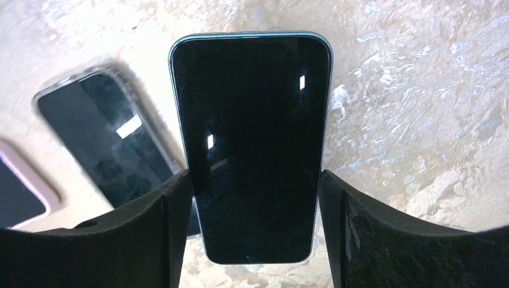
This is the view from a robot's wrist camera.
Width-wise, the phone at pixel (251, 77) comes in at 6.9 centimetres.
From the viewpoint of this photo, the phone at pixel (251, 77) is 11.4 centimetres away.
